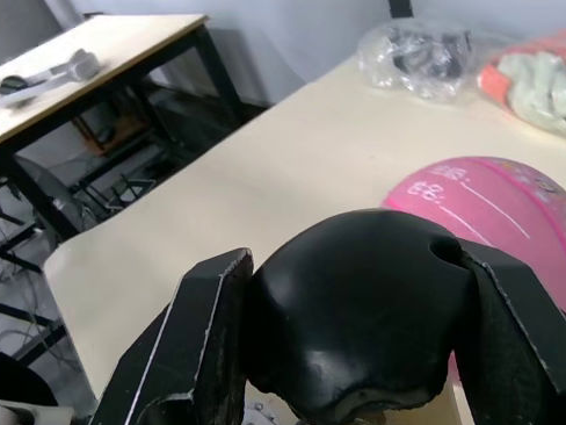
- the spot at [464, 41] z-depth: 68.8 centimeters.
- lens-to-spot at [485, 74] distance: 63.0 centimeters.
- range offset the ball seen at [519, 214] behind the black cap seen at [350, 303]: 20.7 centimeters.
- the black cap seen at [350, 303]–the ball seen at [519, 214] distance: 25.0 centimeters.
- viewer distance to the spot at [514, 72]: 58.5 centimeters.
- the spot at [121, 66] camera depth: 138.9 centimeters.
